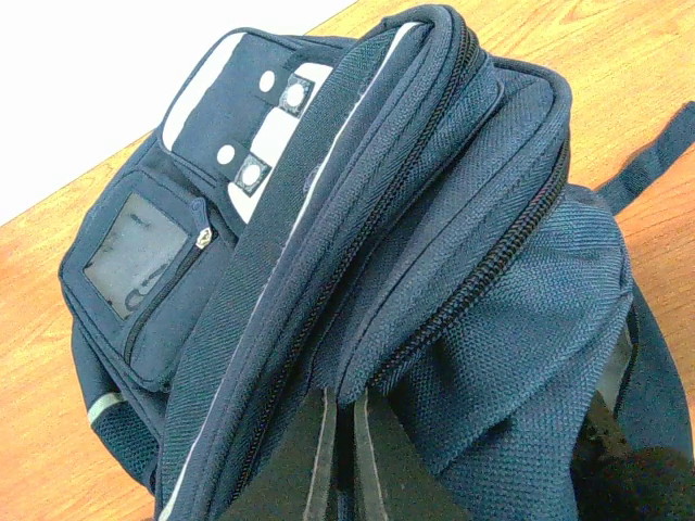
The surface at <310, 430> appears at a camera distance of 7.3 centimeters.
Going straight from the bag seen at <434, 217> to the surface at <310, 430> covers 5.3 centimeters.
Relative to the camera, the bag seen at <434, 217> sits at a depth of 9.7 centimeters.
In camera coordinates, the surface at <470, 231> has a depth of 9.4 centimeters.
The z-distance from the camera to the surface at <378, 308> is 9.2 centimeters.
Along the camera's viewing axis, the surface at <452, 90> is 10.7 centimeters out.
